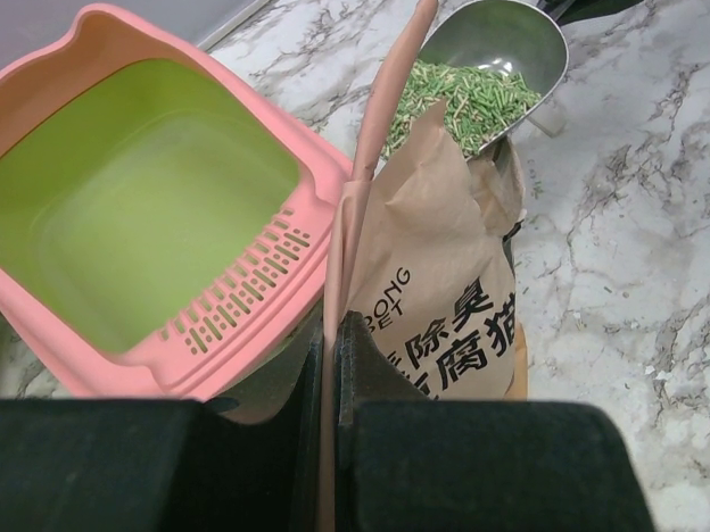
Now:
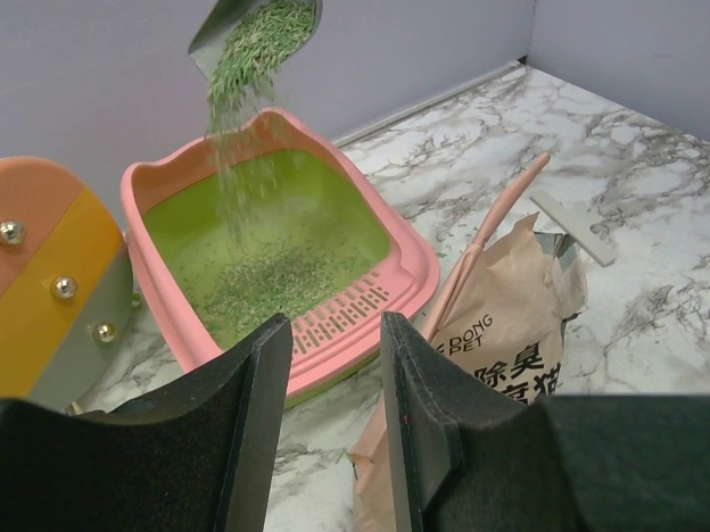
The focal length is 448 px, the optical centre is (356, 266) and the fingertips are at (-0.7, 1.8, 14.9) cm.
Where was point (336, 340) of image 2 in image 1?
[256, 312]
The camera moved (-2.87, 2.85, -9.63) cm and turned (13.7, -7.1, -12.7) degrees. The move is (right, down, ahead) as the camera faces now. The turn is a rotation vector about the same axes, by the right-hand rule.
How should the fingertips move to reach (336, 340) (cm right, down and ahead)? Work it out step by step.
Match in image 1: (256, 312)
Lens distortion: small
With the camera's turn undone = (256, 312) rotated by (-13.7, 7.1, 12.7) degrees = (289, 404)
Disparity in y = 404 − 340 = 64 px
Pixels from centre = 404 − 266 = 138 px
Depth = (focal length × move down − pixels from centre × move ahead) / disparity = (448 × 2.85 − 138 × (-9.63)) / 64 = (1276.8 − (-1328.94)) / 64 = 2605.74 / 64 = 40.7 cm
Right of the camera = (x − centre x) × depth / focal length = (336 − 356) × 40.7 / 448 = -1.8 cm
Down from the camera = (y − centre y) × depth / focal length = (340 − 266) × 40.7 / 448 = 6.7 cm
Offset = (right, down, depth) − fingertips = (-1.8, 6.7, 40.7) − (-0.7, 1.8, 14.9) = (-1.1, 4.9, 25.8) cm
Between the fingers? no
